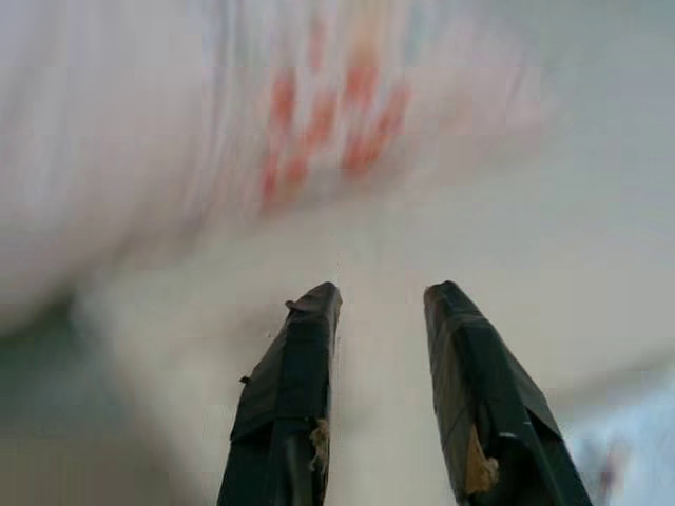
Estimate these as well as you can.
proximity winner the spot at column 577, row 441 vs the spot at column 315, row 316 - the spot at column 315, row 316
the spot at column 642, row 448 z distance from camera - 29.2 cm
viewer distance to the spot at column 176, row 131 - 36.1 cm
